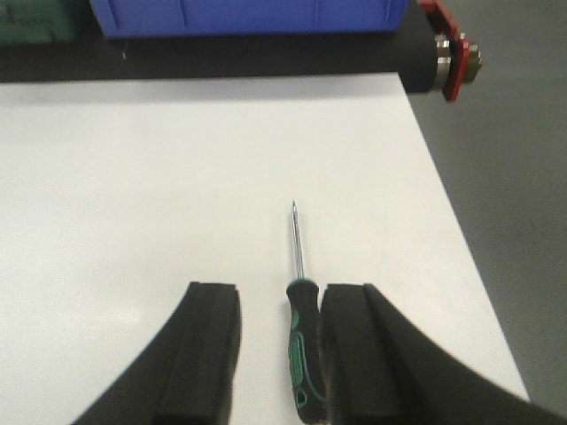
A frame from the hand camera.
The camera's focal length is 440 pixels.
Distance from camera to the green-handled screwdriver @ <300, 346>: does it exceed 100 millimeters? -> yes
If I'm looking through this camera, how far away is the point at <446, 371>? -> Depth: 7.7 centimeters.
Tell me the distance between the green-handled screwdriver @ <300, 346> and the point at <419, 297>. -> My estimate is 12.6 centimeters.
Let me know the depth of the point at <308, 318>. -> Roughly 30.9 centimeters.
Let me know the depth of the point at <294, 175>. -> 48.7 centimeters, roughly.
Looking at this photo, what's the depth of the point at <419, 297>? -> About 36.6 centimeters.
